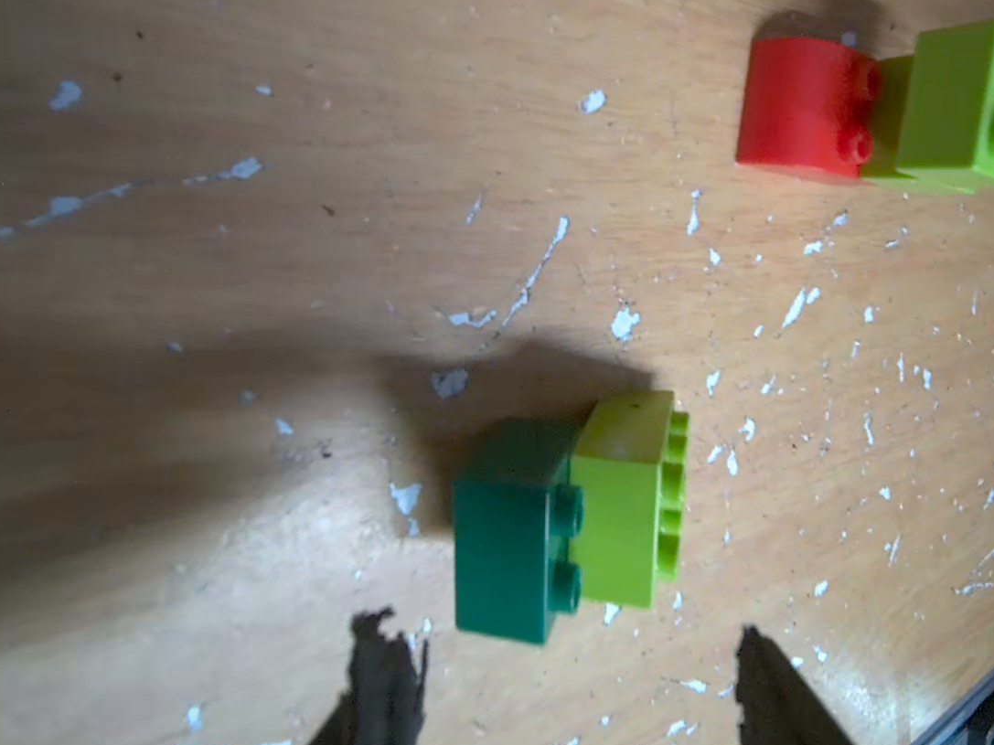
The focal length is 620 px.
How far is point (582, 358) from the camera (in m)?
0.159
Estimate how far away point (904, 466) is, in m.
0.273
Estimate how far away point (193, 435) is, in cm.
11.2
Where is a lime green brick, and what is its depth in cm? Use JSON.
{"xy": [627, 466], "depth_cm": 12.6}
